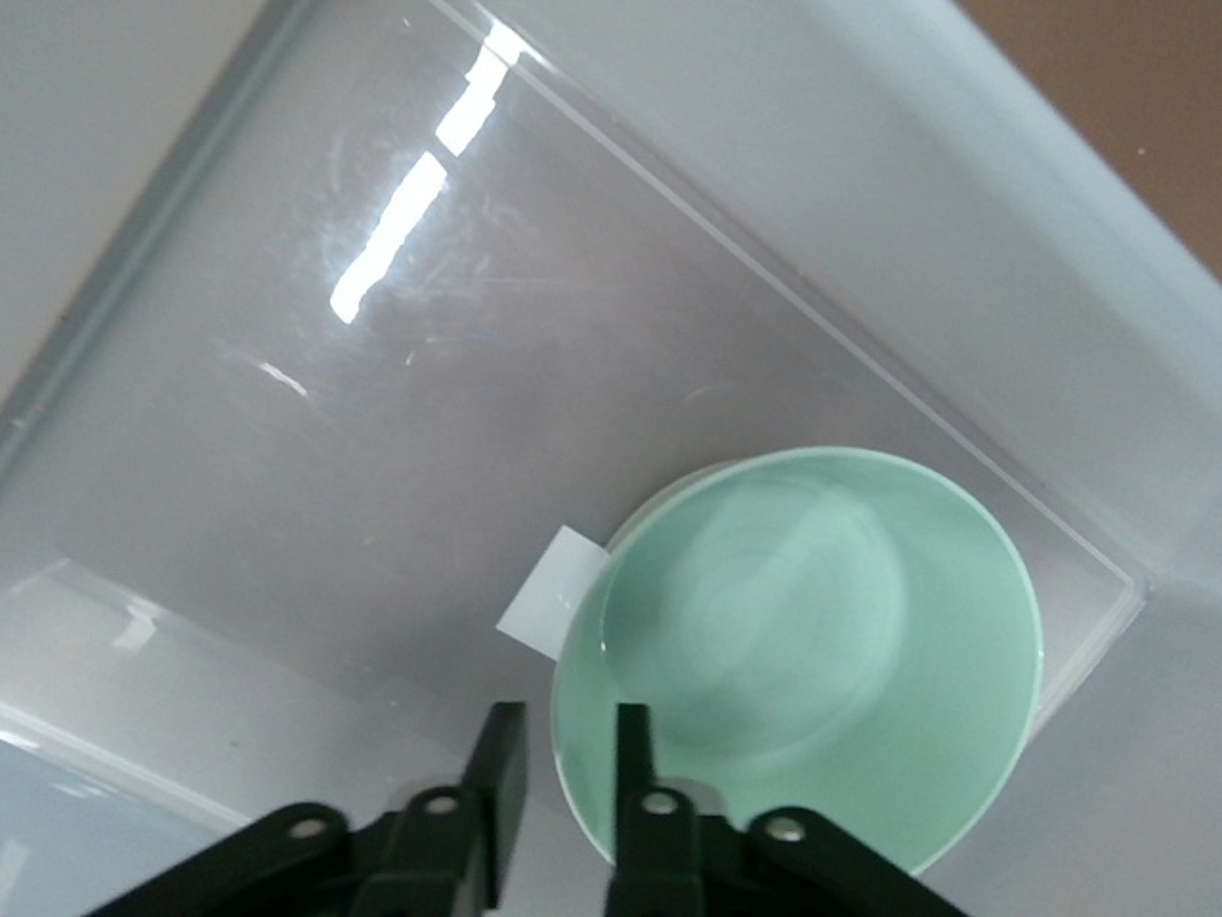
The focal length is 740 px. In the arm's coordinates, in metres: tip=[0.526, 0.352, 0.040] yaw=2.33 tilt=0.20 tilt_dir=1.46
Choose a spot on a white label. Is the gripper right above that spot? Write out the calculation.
White label: pixel (548, 595)
Where the gripper would land: (567, 720)
Error right in the picture ≈ -0.002 m
Error up in the picture ≈ 0.017 m
Picture right, in the arm's axes = (cos(yaw), sin(yaw)) = (cos(2.33), sin(2.33)) = (-0.688, 0.725)
Picture up, in the arm's axes = (-sin(yaw), cos(yaw)) = (-0.725, -0.688)
Move = error right × picture right + error up × picture up = -0.002 × (-0.688, 0.725) + 0.017 × (-0.725, -0.688) = (-0.011, -0.013) m
New position = tip + move = (0.526, 0.352) + (-0.011, -0.013) = (0.515, 0.339) m
Distance to move = √((-0.011)² + (-0.013)²) = 0.017 m
Lined up (within 0.02 m)? 0.017 < 0.02, so yes
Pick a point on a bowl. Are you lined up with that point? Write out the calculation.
Bowl: pixel (821, 652)
Where the gripper would land: (567, 720)
Error right in the picture ≈ 0.078 m
Error up in the picture ≈ -0.008 m (measured parallel to the ground, though from here the point appears above the landing spot)
Picture right, in the arm's axes = (cos(yaw), sin(yaw)) = (cos(2.33), sin(2.33)) = (-0.688, 0.725)
Picture up, in the arm's axes = (-sin(yaw), cos(yaw)) = (-0.725, -0.688)
Move = error right × picture right + error up × picture up = 0.078 × (-0.688, 0.725) + (-0.008) × (-0.725, -0.688) = (-0.048, 0.062) m
New position = tip + move = (0.526, 0.352) + (-0.048, 0.062) = (0.478, 0.414) m
Distance to move = √((-0.048)² + 0.062²) = 0.078 m
Lined up (within 0.02 m)? 0.078 ≥ 0.02, so no
